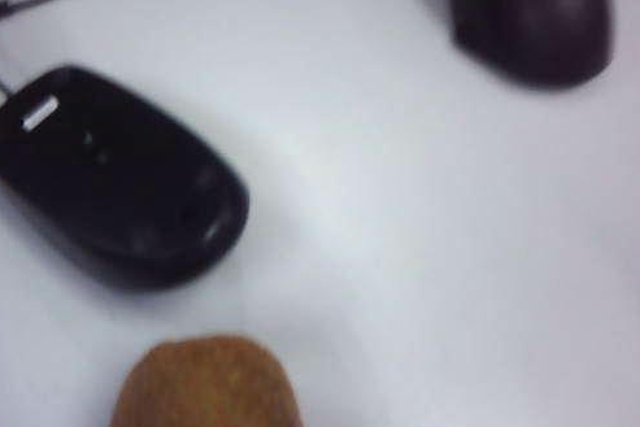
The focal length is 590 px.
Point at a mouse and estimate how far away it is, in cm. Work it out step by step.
Position in the image: (123, 186)
Opposite edges: (61, 241), (166, 114)
Span in pixels = √((166 − 61)² + (241 − 114)²) = 165 px
Real span ≈ 5.3 cm
Depth = focal length × real span / span in pixels = 590 × 5.3 / 165 = 19.0 cm
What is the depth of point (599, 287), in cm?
20.3
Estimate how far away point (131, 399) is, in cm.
14.1
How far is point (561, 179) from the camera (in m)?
0.225
